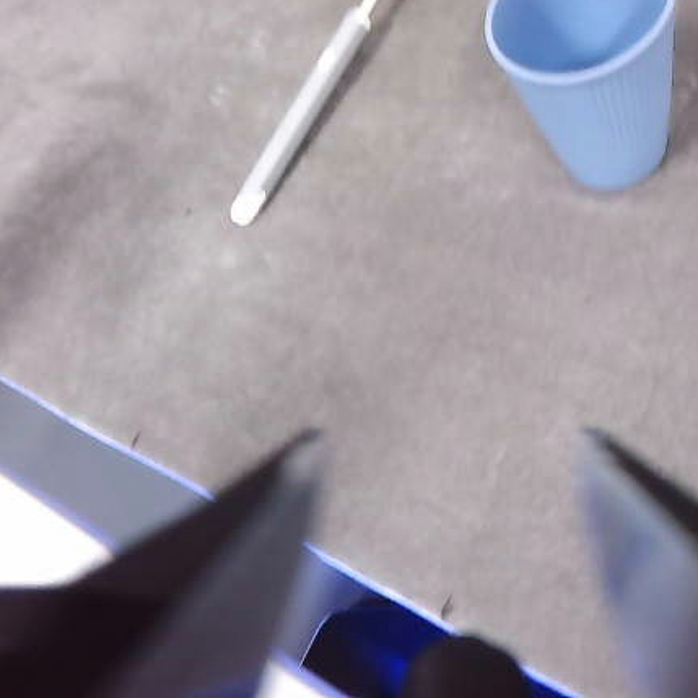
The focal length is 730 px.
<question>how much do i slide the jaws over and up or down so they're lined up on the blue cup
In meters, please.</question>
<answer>right: 0.062; up: 0.074</answer>
